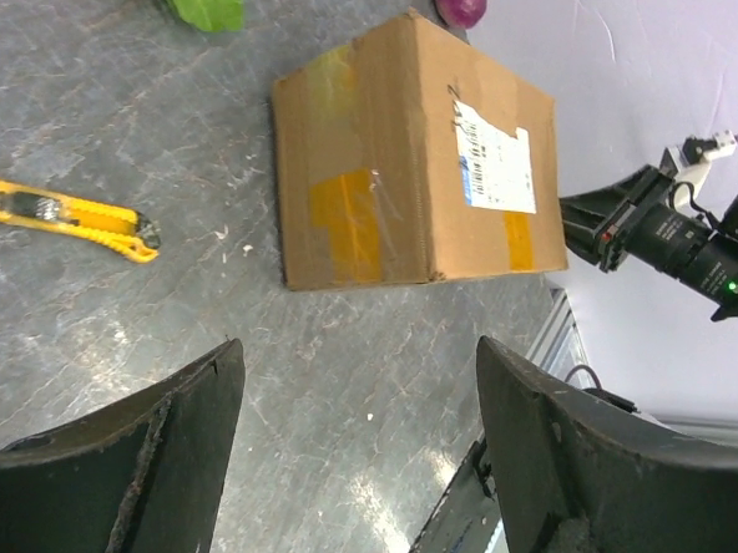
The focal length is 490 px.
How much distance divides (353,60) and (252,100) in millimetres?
106

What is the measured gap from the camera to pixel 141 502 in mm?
79

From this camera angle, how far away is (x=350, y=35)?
0.509m

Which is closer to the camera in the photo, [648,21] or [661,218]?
[661,218]

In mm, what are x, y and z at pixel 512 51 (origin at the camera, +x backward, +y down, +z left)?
(-722, -331, -212)

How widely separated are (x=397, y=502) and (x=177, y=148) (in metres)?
0.386

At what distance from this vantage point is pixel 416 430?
1.718 feet

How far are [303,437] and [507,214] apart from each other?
0.251 metres

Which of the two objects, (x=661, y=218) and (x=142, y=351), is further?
(x=661, y=218)

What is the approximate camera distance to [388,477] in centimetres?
48.2

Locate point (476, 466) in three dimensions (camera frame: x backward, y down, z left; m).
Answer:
(-0.594, 0.233, -0.132)

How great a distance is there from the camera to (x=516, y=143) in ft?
1.390

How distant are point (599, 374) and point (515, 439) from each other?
91.2 cm

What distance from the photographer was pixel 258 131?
16.07 inches

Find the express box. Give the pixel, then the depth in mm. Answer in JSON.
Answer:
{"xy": [414, 160], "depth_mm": 319}

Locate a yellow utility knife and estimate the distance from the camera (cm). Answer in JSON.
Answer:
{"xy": [59, 213], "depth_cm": 28.3}

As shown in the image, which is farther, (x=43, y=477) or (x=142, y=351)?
(x=142, y=351)

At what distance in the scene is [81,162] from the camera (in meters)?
0.303

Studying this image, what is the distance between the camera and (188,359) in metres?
0.342
